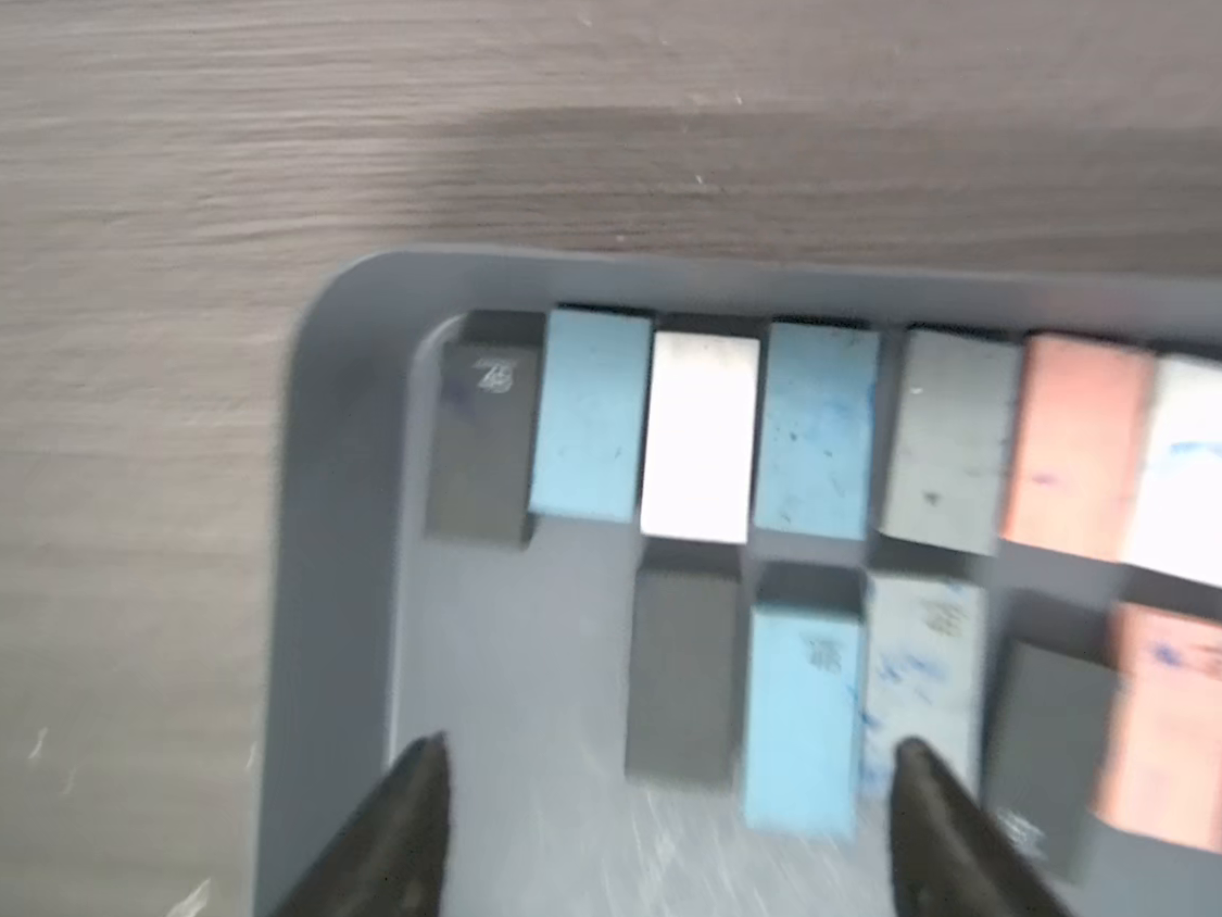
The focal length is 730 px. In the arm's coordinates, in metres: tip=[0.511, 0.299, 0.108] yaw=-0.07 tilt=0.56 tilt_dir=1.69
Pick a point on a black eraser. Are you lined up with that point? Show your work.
Black eraser: pixel (679, 670)
Spot straight below the gripper: (728, 617)
Gap right in the image ≈ -0.011 m
Gap up in the image ≈ -0.012 m
Image right, in the arm's axes = (cos(yaw), sin(yaw)) = (cos(-0.07), sin(-0.07)) = (0.998, -0.070)
Image up, in the arm's axes = (-sin(yaw), cos(yaw)) = (0.070, 0.998)
Move = gap right × image right + gap up × image up = -0.011 × (0.998, -0.070) + (-0.012) × (0.070, 0.998) = (-0.012, -0.011) m
Target = tip + move = (0.511, 0.299) + (-0.012, -0.011) = (0.499, 0.288) m
Length of the move = √((-0.012)² + (-0.011)²) = 0.016 m
Lined up (within 0.02 m)? 0.016 < 0.02, so yes
